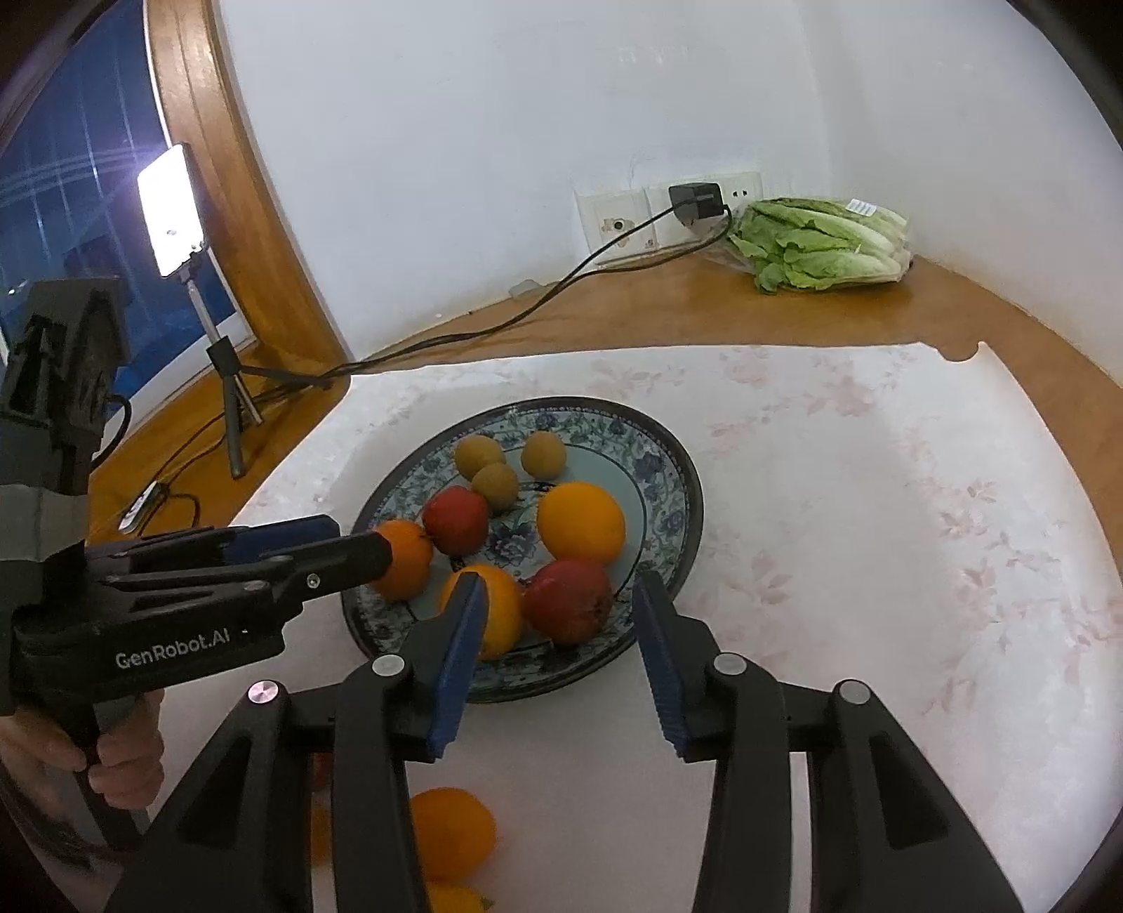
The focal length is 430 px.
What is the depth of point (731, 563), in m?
0.165
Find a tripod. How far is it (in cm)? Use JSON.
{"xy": [224, 364], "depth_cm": 36.8}
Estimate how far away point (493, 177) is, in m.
0.411
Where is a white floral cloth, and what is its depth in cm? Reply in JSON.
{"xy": [877, 563], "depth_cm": 13.9}
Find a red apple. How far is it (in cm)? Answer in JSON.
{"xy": [568, 602], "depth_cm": 13.9}
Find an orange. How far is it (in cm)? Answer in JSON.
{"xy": [450, 831], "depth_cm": 9.5}
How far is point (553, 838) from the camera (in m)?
0.103
